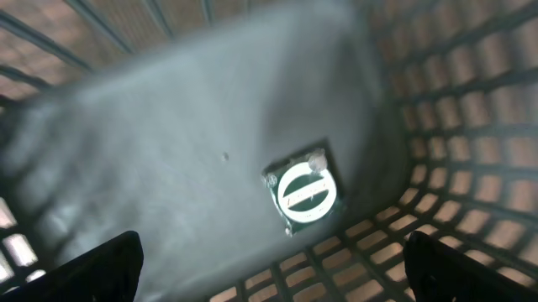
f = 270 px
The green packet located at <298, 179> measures 6.6cm across.
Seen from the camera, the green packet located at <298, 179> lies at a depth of 27.0cm.
